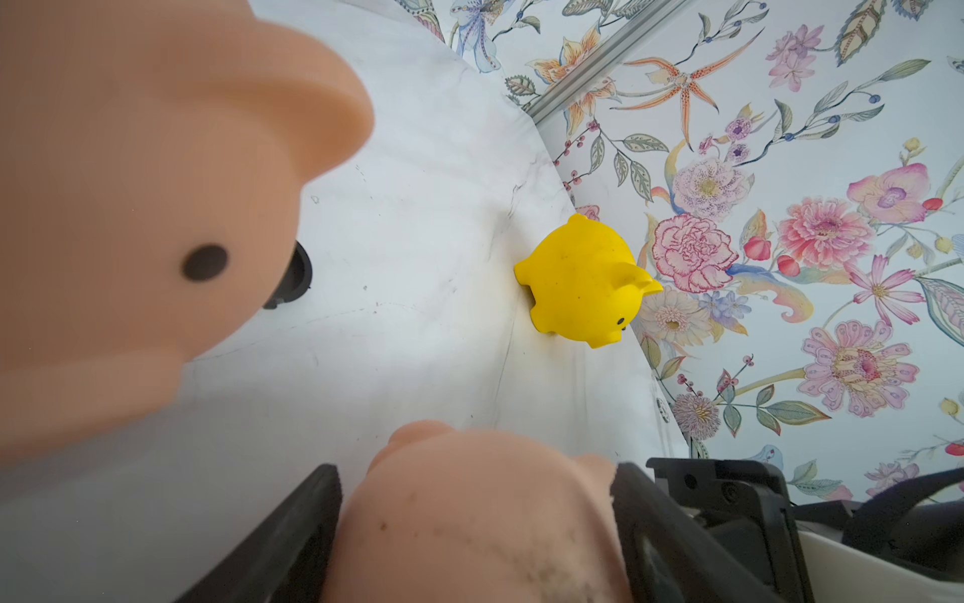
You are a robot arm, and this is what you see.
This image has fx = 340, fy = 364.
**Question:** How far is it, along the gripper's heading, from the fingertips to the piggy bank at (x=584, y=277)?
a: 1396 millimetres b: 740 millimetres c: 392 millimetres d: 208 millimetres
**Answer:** d: 208 millimetres

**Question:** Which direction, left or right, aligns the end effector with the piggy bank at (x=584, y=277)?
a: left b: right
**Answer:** b: right

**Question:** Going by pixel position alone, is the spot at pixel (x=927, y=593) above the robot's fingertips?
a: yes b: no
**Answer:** b: no

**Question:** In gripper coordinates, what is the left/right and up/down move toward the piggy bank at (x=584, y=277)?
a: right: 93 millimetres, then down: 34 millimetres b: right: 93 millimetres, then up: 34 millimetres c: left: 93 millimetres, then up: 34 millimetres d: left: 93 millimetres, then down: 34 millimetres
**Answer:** a: right: 93 millimetres, then down: 34 millimetres

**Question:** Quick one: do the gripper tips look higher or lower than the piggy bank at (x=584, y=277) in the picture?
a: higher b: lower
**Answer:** b: lower

